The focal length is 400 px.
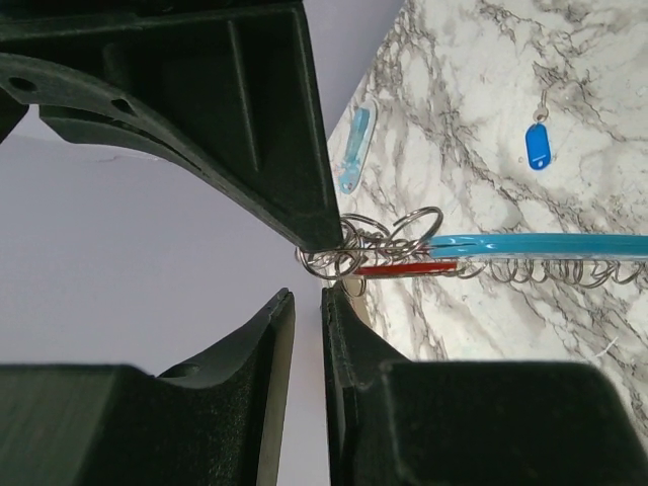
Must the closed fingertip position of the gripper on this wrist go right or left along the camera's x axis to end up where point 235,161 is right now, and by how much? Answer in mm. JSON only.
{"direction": "left", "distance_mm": 24}

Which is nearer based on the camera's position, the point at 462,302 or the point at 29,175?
the point at 462,302

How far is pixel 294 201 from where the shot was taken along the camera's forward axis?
5.20 inches

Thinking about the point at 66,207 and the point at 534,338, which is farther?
the point at 66,207

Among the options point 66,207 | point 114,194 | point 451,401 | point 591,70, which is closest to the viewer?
point 451,401

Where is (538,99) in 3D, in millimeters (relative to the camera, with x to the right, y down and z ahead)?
(216, -152, 404)

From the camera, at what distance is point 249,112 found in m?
0.130

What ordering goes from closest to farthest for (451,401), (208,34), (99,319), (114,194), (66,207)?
(451,401)
(208,34)
(99,319)
(66,207)
(114,194)

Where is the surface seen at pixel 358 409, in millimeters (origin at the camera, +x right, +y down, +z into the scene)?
(4, 19, 46)

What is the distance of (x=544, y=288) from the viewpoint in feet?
1.253

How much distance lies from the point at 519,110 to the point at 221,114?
0.391m

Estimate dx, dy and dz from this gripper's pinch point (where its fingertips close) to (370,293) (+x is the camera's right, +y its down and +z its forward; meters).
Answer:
(0.076, 0.055, 0.500)

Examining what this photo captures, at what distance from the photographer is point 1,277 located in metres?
0.581

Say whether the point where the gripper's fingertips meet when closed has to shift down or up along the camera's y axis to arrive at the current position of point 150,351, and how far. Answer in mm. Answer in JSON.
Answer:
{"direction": "down", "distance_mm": 141}

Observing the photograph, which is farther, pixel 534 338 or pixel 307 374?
pixel 307 374

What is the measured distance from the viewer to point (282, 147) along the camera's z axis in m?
0.134

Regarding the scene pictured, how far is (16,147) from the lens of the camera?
716 millimetres

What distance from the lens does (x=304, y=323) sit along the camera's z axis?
29.48 inches

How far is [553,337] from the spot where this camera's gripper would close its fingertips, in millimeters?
318

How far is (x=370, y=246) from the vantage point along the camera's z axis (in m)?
0.139

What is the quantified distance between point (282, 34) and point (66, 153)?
2.604 feet

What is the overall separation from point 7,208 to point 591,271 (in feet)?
2.688

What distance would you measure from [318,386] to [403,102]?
487mm

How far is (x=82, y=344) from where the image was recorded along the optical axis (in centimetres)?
57.3

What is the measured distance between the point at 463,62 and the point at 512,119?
0.124m

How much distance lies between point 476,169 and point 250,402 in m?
0.460

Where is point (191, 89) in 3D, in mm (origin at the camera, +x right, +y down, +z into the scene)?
(-46, -53, 133)
